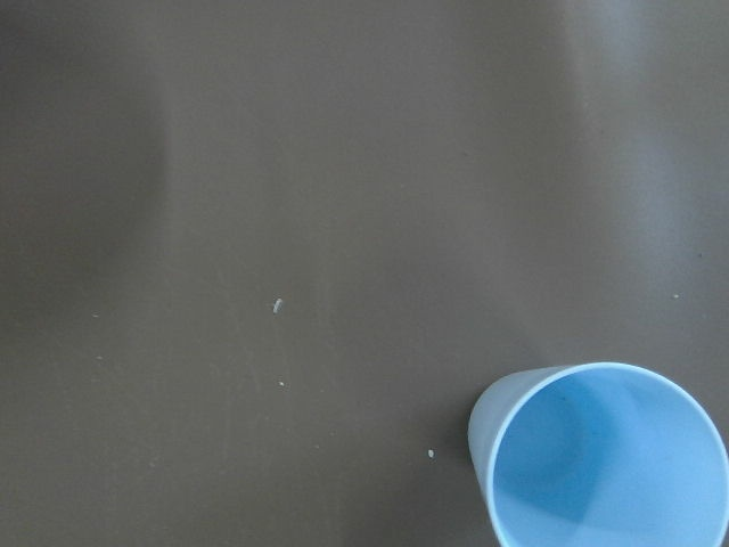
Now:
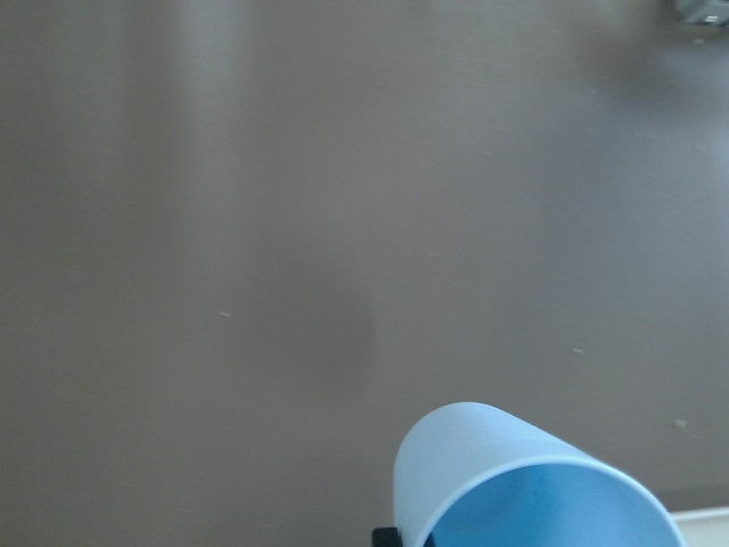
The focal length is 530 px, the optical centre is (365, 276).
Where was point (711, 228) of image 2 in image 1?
out of view
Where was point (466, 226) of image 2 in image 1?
out of view
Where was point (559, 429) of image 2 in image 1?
out of view
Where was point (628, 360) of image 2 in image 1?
out of view
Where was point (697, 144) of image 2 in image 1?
out of view
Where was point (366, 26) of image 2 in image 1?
out of view
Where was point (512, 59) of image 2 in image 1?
out of view
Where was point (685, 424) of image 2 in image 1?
out of view
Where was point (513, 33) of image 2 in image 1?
out of view
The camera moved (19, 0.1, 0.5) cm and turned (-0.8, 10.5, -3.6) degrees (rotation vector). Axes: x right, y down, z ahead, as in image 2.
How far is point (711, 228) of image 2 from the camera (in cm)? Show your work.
Same point in image 1: out of view, so can't triangulate
Depth by eye ≈ 33.8 cm
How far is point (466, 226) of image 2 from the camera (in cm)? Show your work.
Same point in image 1: out of view, so can't triangulate
Depth by eye ≈ 30.6 cm
